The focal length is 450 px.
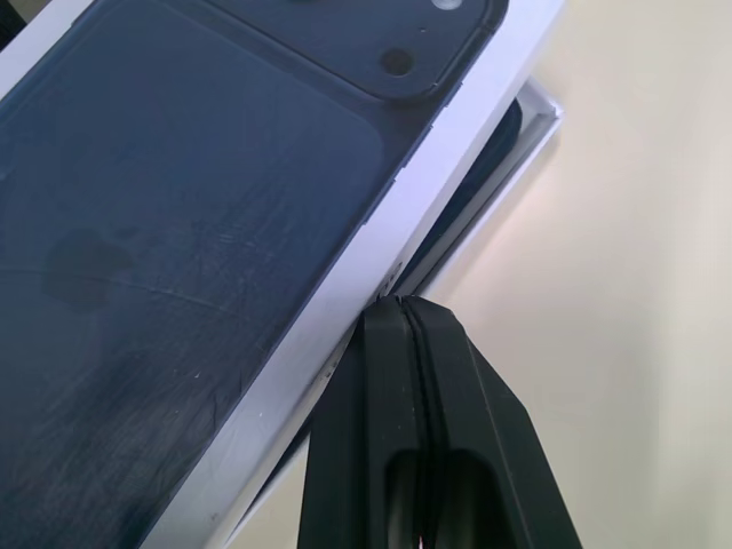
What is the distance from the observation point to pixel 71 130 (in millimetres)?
95

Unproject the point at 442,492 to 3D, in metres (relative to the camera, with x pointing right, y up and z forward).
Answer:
(0.011, -0.029, 0.060)

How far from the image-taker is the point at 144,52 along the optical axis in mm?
99

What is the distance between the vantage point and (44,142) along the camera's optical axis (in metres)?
0.094

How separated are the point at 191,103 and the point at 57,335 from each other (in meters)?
0.055

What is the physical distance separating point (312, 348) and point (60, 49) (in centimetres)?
8.7

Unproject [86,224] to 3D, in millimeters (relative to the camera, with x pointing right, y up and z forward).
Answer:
(-55, 10, 91)

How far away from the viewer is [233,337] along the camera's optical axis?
8.6cm

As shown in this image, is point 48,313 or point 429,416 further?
point 48,313

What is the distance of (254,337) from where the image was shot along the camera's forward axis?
86 mm

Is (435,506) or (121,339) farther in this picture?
(121,339)

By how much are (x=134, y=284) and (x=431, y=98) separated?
7.2cm

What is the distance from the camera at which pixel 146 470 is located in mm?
79

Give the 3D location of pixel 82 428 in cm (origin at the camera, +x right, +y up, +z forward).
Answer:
(-5.0, -2.8, 8.1)

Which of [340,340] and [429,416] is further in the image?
[340,340]

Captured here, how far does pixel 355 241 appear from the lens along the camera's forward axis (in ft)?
0.297

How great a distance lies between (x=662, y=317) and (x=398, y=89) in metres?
0.110

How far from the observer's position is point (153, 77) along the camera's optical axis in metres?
0.098

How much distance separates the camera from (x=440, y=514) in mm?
62

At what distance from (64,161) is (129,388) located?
5.0cm
